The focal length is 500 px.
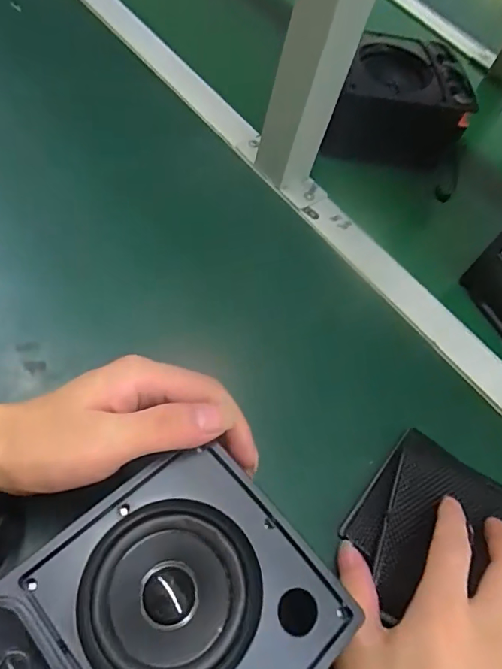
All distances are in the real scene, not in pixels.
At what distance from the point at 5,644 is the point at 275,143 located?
41.6 cm

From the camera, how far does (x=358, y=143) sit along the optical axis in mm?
513

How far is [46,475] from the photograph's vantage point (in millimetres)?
230

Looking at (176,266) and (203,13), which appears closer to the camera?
(176,266)

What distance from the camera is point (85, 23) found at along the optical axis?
0.536m

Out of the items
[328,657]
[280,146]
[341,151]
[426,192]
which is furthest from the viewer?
[426,192]

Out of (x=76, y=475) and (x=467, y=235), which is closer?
(x=76, y=475)

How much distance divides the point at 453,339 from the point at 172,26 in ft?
3.604

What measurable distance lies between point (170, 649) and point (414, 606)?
120 millimetres

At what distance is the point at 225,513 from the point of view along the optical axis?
0.235 m

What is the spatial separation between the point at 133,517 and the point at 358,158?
1.438 ft

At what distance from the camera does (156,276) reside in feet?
1.957

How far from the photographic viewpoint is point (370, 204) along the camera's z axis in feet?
1.938

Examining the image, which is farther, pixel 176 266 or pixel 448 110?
pixel 176 266

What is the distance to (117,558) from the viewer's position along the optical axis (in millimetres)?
226

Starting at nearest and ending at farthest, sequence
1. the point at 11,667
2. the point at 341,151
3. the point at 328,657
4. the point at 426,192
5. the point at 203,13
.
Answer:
the point at 11,667, the point at 328,657, the point at 341,151, the point at 426,192, the point at 203,13

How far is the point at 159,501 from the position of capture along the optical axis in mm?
236

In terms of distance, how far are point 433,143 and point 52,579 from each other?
512 millimetres

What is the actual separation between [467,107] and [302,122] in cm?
18.1

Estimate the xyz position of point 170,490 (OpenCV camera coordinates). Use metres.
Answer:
(-0.038, 0.075, 0.238)

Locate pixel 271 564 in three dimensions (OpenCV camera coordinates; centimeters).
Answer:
(0.9, 10.6, 22.7)

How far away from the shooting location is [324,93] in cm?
41.8

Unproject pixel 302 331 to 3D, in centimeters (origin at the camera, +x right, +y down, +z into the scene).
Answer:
(5.0, -0.3, 47.9)
